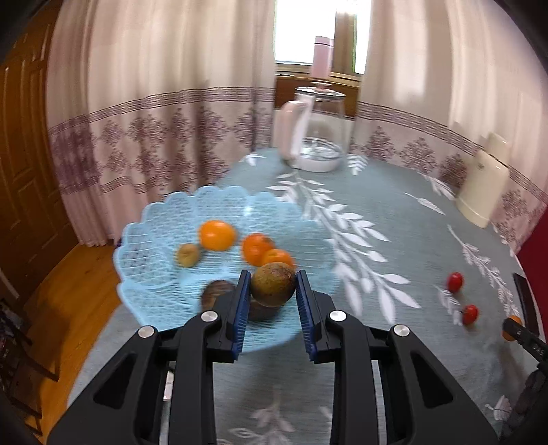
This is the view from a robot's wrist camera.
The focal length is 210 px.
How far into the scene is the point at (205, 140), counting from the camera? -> 68.8 cm
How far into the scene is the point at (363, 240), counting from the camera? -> 29.4 cm
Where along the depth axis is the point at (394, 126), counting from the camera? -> 53.4 cm
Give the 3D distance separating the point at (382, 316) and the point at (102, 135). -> 124.2 cm
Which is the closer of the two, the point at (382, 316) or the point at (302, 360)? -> the point at (302, 360)
